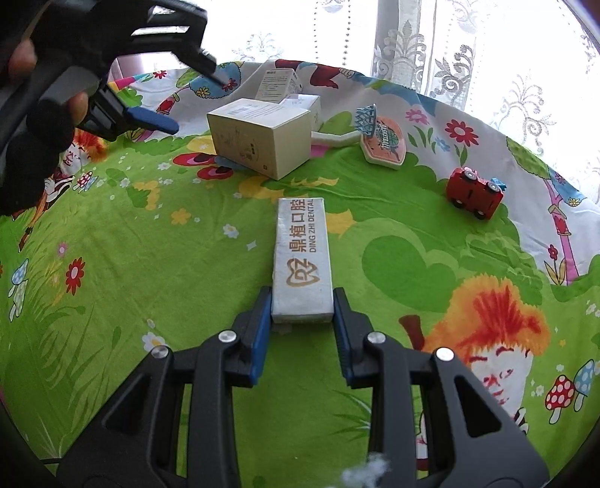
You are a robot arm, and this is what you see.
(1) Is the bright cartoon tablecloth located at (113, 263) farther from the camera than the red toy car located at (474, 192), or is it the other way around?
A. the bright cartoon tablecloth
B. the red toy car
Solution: B
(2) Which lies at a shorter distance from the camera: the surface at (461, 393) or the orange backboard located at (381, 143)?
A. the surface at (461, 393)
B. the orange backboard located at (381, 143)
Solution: A
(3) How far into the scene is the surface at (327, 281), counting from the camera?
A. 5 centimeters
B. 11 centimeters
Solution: B
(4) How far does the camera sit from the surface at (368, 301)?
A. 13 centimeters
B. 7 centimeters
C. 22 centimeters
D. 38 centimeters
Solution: A
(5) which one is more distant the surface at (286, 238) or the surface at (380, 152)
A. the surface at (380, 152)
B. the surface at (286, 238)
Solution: A
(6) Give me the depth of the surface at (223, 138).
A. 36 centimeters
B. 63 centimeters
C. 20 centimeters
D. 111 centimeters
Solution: C
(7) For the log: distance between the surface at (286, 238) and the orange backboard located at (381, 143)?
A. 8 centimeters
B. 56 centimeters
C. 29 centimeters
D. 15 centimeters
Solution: D
